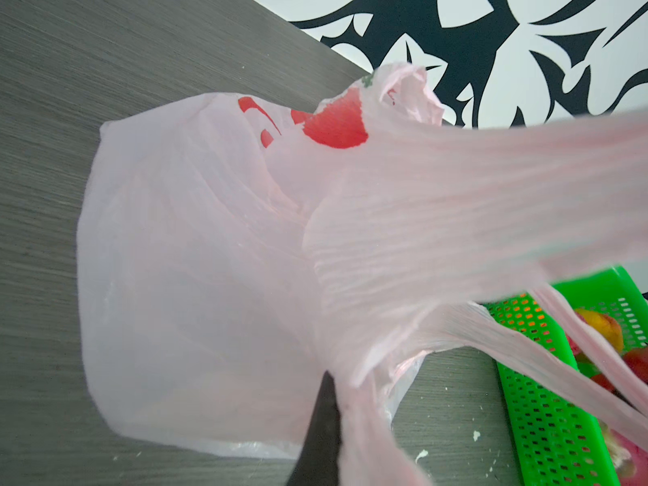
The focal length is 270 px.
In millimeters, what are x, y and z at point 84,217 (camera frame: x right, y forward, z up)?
(-173, 205, 18)

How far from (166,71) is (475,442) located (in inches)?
19.09

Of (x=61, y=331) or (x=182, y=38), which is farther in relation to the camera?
(x=182, y=38)

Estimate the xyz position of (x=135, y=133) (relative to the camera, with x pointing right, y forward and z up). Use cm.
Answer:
(-16.2, 23.9, 8.9)

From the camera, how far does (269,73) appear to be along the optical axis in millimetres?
369

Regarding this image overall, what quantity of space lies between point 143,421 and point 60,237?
0.424ft

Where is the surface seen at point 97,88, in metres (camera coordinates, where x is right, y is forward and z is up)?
(-0.205, 0.252, 0.132)

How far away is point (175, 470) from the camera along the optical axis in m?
0.17

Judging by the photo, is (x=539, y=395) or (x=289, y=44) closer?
(x=539, y=395)

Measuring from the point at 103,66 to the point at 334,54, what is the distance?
346 mm

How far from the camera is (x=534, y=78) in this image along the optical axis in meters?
0.54

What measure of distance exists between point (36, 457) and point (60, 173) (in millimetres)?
171

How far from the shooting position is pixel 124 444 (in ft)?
0.56

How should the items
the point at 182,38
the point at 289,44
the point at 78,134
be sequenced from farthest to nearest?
the point at 289,44
the point at 182,38
the point at 78,134

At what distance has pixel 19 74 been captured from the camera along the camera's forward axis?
227mm

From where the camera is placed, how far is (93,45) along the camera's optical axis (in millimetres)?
268

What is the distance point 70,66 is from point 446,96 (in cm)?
61.7

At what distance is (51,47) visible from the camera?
0.814 feet

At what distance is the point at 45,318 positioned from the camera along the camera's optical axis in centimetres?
17.7

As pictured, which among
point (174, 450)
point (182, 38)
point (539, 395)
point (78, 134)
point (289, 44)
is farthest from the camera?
point (289, 44)

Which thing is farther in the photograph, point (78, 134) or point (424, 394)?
point (424, 394)

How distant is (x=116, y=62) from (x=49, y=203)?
156 mm

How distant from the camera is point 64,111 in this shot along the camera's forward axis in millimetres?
231
